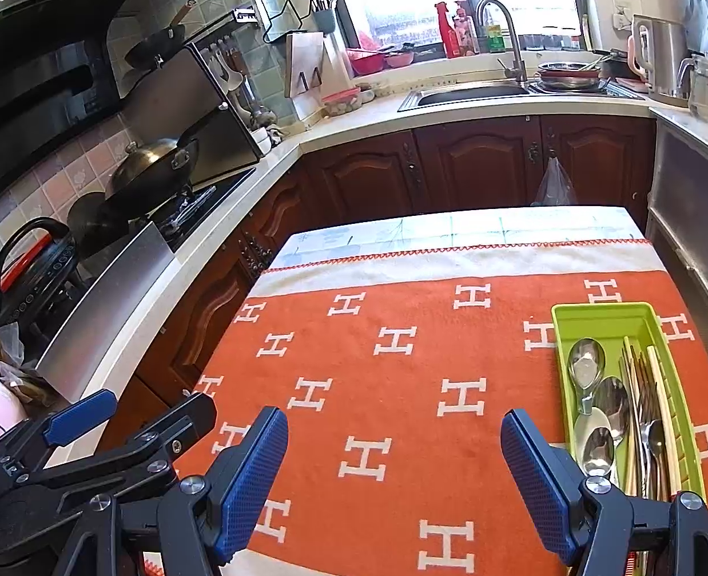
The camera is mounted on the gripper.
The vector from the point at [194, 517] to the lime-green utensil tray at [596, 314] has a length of 0.375 meters.
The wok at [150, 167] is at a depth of 0.675 meters.
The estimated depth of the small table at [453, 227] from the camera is 0.570 meters.
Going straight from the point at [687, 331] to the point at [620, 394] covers 0.163 meters.
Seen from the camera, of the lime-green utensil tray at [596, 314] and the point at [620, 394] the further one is the lime-green utensil tray at [596, 314].
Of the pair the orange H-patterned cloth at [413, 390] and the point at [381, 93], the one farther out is the point at [381, 93].
